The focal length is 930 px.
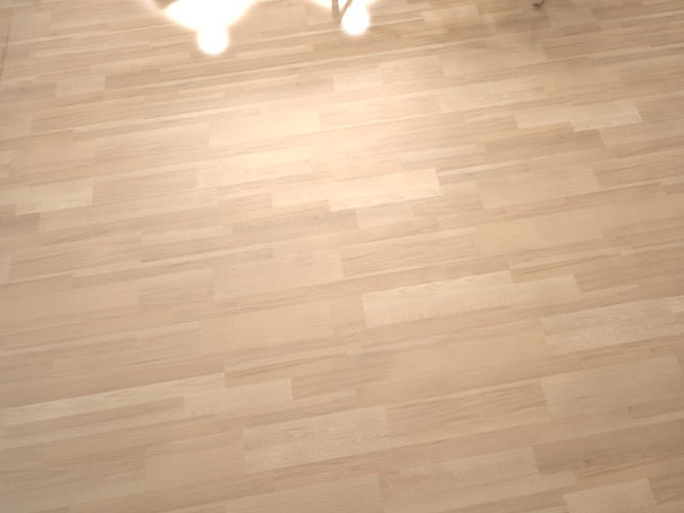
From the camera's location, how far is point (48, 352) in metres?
2.24

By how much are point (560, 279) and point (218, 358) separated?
818 millimetres

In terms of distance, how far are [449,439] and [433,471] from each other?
0.07 meters

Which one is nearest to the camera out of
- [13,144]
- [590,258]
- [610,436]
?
[610,436]

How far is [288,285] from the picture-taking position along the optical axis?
2.29 metres

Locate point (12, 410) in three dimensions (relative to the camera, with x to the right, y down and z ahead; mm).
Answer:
(-718, 323, 2169)

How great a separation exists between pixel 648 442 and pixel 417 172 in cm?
86

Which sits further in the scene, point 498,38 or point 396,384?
point 498,38

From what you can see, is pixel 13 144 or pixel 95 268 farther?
pixel 13 144

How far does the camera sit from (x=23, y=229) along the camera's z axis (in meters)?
2.45

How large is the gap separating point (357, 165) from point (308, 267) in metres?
0.34

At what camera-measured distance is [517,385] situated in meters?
2.10

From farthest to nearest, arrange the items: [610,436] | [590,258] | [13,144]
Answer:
[13,144]
[590,258]
[610,436]

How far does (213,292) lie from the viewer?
230cm

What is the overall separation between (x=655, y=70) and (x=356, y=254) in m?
1.06

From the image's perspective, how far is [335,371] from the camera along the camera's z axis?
2.16m

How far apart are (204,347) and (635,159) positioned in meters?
1.20

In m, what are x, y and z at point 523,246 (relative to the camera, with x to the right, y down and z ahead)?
(0.45, -0.02, 2.30)

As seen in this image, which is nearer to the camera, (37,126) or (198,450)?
(198,450)

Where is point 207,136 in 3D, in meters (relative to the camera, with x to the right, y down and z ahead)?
(-0.37, -0.33, 2.58)

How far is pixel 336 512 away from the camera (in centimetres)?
199

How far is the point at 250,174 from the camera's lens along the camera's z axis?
2.49 metres

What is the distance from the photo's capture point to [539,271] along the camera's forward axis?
2.26 m
